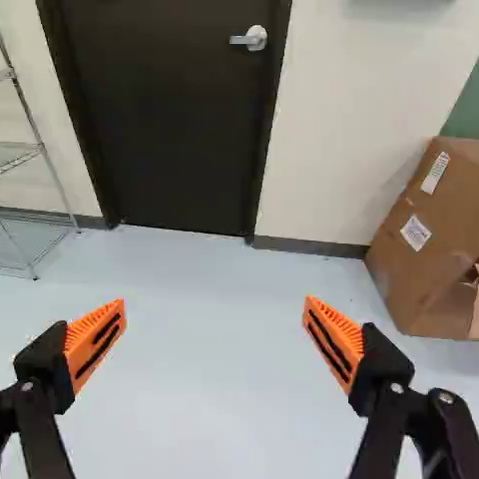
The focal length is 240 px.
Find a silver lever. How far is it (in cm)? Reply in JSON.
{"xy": [254, 39], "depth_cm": 88.5}
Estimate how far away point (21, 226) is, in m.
1.602
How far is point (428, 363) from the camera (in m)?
0.925
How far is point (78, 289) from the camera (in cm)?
118.9
